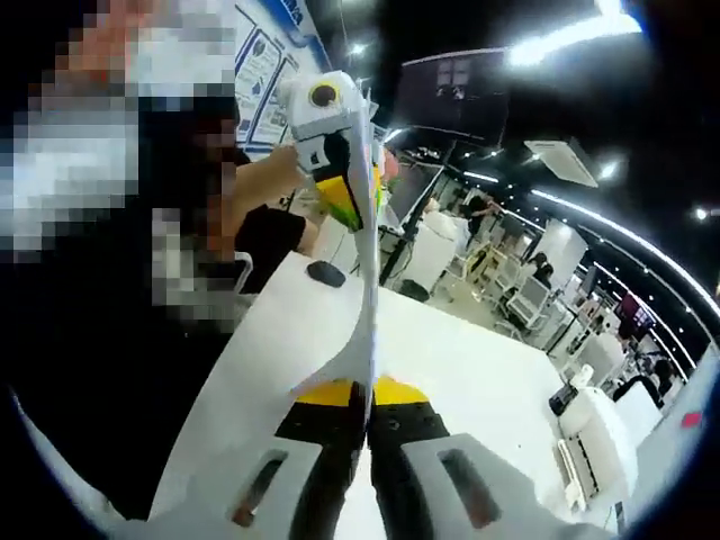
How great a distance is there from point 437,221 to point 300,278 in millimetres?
1727

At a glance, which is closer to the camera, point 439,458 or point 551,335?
point 439,458

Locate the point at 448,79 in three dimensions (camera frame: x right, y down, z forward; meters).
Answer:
(0.298, -0.663, 0.565)

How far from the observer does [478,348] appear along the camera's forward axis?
626mm

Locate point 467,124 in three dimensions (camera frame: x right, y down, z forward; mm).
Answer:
(321, -449, 559)

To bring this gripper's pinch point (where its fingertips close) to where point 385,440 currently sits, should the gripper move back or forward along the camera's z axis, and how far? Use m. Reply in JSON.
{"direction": "back", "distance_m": 0.065}

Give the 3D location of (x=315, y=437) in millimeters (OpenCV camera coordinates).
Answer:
(-15, 53, 62)

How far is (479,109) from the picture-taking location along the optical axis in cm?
50.7

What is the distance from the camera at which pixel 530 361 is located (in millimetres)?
693

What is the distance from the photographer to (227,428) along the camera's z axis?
204 millimetres

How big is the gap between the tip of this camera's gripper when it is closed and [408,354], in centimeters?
38.3

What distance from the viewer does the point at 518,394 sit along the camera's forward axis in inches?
19.39

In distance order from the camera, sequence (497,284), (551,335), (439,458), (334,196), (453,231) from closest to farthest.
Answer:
(439,458) → (334,196) → (453,231) → (551,335) → (497,284)

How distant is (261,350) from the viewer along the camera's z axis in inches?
13.12

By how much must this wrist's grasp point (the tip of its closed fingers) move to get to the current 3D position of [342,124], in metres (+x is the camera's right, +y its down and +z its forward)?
(-0.028, -0.190, 0.056)

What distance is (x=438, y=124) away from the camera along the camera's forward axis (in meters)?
0.653

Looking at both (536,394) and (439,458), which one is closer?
(439,458)

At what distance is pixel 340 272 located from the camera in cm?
64.0

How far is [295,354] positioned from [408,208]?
562 millimetres

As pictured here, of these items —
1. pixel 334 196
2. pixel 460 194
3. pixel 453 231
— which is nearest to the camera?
pixel 334 196

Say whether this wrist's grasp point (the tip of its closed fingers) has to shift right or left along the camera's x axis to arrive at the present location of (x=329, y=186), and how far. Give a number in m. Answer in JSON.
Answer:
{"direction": "left", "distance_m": 0.035}

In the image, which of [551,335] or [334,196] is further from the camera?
[551,335]

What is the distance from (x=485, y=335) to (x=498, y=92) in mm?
780

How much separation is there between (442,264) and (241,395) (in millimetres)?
2003

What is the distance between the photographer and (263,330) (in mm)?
369

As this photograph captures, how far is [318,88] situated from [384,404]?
0.762ft

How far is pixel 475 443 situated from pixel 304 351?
35.4cm
